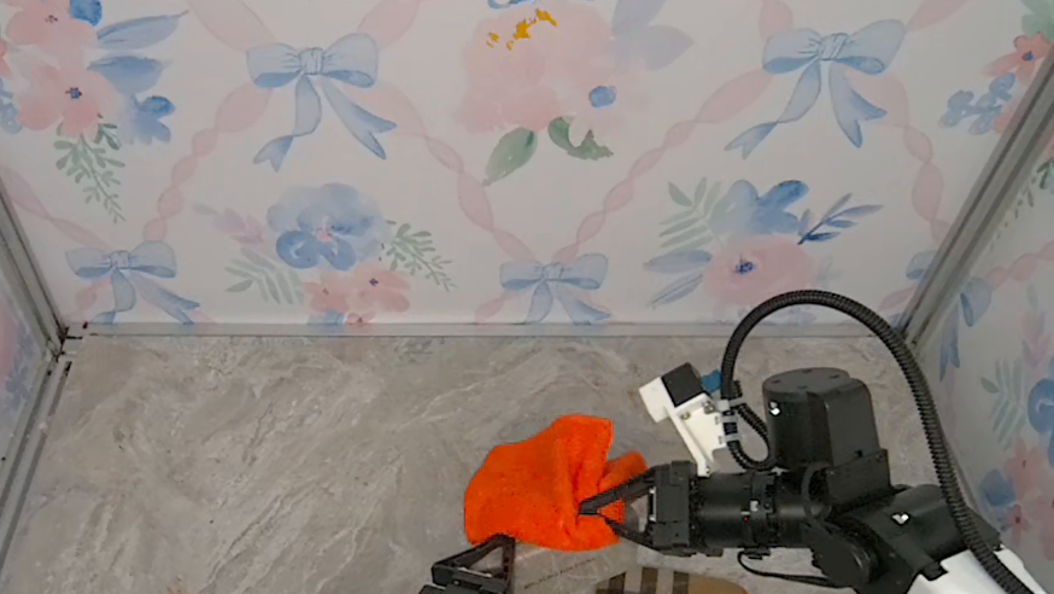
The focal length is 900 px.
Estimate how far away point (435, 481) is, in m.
1.08
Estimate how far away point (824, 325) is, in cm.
126.7
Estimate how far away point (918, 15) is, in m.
0.94
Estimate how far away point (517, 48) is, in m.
0.97
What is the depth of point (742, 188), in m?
1.11
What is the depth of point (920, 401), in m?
0.56
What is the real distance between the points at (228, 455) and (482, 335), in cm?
38.2
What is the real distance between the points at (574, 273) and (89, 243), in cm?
63.5
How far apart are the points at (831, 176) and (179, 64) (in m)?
0.77
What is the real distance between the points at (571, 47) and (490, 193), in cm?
20.4
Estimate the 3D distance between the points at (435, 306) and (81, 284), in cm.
47.8
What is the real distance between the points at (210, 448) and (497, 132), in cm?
51.3
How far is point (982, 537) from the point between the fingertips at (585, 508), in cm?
28.6
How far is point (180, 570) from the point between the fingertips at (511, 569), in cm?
42.8
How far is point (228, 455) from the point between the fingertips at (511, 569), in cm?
47.9
